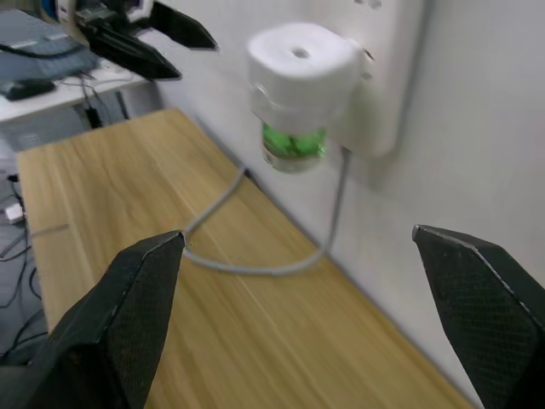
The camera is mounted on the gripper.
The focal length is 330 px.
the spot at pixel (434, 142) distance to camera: 227 millimeters
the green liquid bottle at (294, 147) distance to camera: 220 millimeters
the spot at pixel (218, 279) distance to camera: 360 millimeters
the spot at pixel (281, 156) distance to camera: 227 millimeters
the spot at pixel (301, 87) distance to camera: 181 millimeters
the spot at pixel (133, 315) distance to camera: 66 millimeters
